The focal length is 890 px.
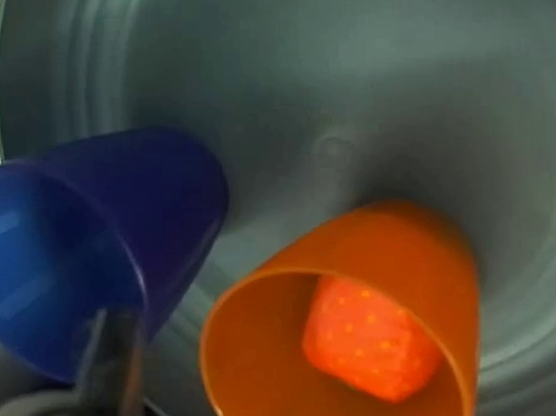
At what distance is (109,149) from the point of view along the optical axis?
0.29 meters

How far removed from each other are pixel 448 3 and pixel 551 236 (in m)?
0.08

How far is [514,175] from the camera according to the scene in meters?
0.29

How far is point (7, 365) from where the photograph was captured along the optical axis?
0.37 metres

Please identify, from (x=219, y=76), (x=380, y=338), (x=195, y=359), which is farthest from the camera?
(x=195, y=359)

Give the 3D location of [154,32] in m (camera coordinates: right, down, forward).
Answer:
(-0.045, -0.063, 0.318)

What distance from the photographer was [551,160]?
28.2 cm

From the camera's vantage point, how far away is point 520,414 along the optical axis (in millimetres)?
307

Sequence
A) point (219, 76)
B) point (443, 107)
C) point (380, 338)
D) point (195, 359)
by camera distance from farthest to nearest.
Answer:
1. point (195, 359)
2. point (219, 76)
3. point (443, 107)
4. point (380, 338)

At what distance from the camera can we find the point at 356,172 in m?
0.31

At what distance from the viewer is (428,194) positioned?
0.992ft

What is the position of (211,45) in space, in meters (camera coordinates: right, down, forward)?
(-0.024, -0.057, 0.312)

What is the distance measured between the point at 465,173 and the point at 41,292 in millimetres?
155

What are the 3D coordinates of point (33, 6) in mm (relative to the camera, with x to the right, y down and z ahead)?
(-87, -72, 310)

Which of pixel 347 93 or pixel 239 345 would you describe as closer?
pixel 239 345

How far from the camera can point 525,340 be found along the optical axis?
306mm

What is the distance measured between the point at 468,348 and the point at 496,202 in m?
0.07

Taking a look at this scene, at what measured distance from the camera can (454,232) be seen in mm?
293

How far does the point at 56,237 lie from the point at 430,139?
141 mm

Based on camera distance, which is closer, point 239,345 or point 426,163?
point 239,345

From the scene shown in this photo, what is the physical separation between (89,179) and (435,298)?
10.6cm

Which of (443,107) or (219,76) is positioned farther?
(219,76)

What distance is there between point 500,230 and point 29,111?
0.18 metres
